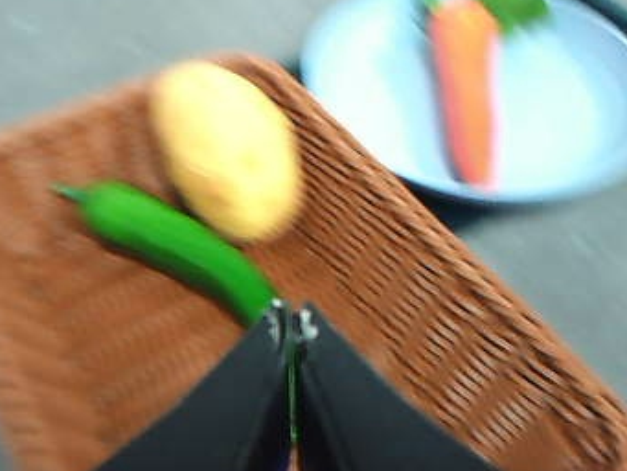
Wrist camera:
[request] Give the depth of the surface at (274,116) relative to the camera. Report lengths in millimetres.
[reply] 401 mm
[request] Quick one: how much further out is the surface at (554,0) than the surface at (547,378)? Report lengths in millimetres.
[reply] 205 mm
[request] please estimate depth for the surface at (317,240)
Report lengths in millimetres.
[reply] 416 mm
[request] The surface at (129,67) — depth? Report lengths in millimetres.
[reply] 531 mm
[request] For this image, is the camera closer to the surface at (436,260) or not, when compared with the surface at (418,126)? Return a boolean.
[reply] true
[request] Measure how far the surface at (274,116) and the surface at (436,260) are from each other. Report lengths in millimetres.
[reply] 106 mm
